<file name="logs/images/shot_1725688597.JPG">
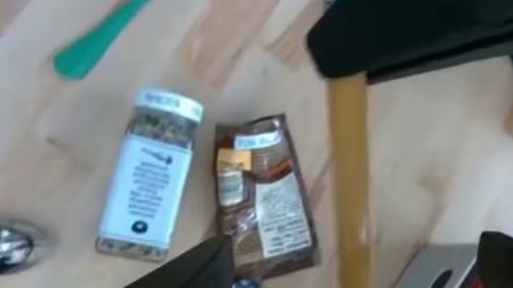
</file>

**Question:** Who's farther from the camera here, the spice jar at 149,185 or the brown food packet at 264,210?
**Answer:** The brown food packet.

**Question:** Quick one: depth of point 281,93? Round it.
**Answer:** 36 cm.

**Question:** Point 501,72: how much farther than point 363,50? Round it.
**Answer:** 32 cm.

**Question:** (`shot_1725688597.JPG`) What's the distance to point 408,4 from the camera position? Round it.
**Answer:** 10 cm.

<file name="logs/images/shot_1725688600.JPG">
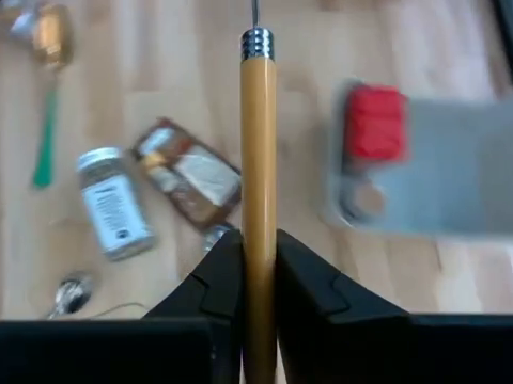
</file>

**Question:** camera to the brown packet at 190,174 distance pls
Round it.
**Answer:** 36 cm.

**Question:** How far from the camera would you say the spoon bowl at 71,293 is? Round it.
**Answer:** 32 cm.

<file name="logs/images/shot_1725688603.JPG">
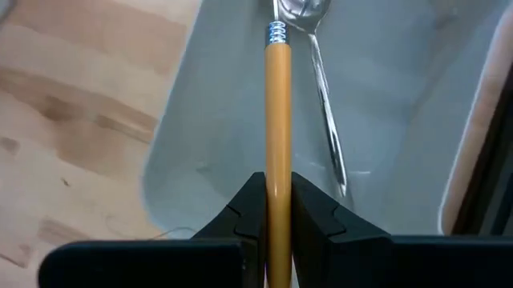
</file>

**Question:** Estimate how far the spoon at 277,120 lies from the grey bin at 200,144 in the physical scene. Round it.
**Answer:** 12 cm.

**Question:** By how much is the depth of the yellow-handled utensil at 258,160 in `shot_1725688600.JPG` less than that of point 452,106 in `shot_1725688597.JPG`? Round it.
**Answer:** 31 cm.

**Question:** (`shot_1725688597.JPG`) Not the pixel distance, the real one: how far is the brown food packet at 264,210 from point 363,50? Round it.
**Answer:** 25 cm.

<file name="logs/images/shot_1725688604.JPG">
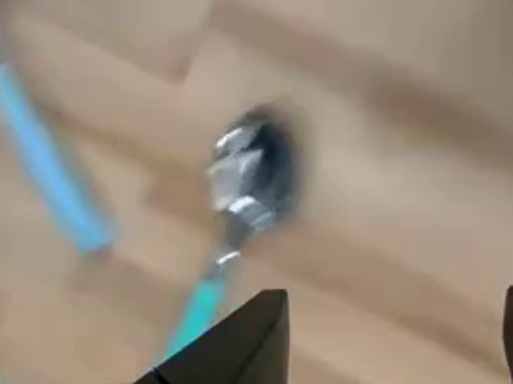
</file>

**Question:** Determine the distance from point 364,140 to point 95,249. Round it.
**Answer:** 13 cm.

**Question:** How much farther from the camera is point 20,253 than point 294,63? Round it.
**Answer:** 7 cm.

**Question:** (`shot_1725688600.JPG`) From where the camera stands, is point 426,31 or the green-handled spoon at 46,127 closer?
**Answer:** The green-handled spoon at 46,127.

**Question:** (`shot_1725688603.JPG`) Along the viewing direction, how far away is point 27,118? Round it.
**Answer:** 21 cm.

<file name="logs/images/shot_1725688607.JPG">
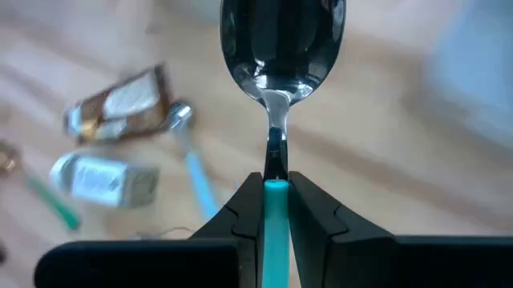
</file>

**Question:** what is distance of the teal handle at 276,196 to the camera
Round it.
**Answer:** 9 cm.

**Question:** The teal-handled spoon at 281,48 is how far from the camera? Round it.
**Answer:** 10 cm.

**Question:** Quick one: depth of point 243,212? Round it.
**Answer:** 7 cm.

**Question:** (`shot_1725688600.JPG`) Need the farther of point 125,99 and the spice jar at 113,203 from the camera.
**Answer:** Point 125,99.

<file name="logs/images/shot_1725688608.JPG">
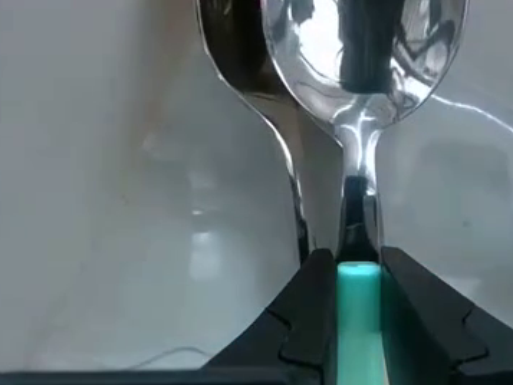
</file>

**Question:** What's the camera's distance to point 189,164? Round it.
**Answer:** 13 cm.

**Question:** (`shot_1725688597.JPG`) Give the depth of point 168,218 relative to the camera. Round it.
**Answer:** 29 cm.

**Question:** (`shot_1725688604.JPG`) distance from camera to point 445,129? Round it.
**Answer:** 24 cm.

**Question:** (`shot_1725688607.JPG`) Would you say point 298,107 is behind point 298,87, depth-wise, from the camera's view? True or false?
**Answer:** True.

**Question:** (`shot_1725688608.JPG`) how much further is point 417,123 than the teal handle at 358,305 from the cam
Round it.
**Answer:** 3 cm.

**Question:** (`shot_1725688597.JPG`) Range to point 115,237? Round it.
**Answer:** 28 cm.

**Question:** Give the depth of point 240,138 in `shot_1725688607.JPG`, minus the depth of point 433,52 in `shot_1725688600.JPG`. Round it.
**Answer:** -16 cm.

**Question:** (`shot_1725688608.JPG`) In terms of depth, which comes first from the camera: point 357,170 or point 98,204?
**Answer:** Point 357,170.

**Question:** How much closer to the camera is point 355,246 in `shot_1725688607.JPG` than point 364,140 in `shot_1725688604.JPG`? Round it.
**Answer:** 21 cm.

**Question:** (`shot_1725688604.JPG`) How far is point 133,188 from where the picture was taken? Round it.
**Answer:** 29 cm.

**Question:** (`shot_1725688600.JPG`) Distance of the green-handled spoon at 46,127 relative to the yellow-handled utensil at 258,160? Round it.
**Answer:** 37 cm.

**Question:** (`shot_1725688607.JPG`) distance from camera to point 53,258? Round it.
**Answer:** 4 cm.

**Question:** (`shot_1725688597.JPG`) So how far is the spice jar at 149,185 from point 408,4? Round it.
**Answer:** 22 cm.

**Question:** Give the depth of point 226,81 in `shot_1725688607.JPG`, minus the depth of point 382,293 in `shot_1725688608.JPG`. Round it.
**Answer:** 19 cm.

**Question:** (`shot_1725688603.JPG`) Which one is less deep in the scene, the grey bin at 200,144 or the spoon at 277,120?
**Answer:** The spoon.

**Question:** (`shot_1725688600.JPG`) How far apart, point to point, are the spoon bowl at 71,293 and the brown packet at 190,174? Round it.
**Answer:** 16 cm.

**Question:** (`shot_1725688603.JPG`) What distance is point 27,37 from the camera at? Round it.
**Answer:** 21 cm.

